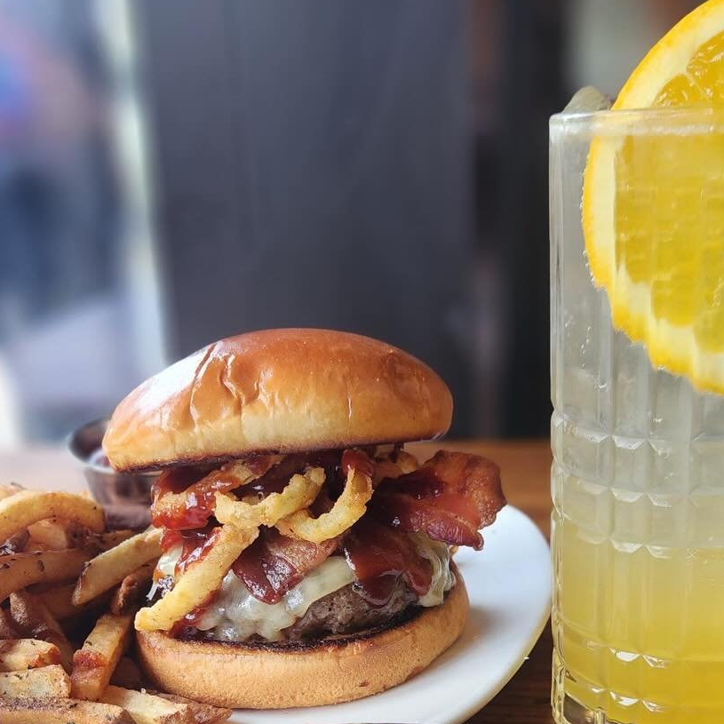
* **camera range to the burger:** 460 mm
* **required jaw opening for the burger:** 112 mm
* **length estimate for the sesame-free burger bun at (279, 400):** 97 mm
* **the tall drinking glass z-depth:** 402 mm
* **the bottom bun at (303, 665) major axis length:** 90 mm
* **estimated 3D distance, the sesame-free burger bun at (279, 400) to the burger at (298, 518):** 35 mm
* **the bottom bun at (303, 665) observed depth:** 457 mm
